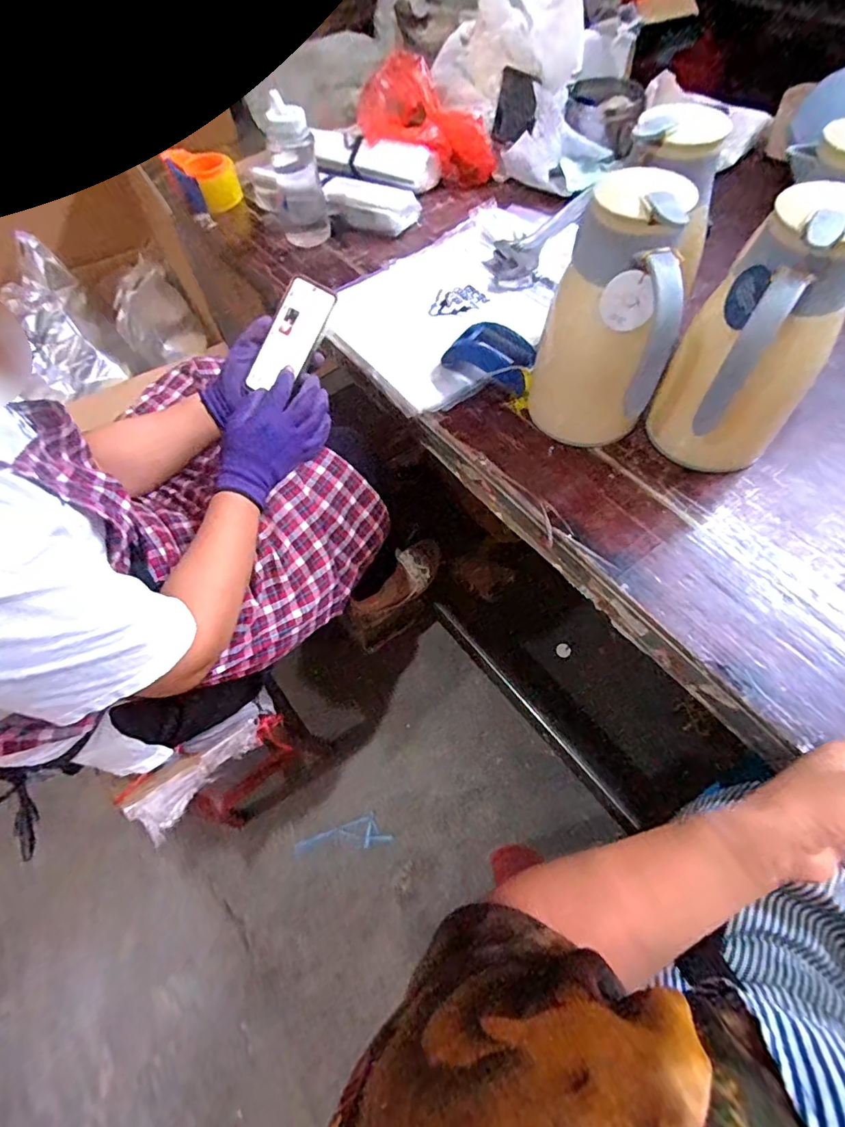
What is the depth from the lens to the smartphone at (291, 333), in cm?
65.9
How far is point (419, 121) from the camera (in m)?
0.874
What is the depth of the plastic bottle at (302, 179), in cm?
81.8
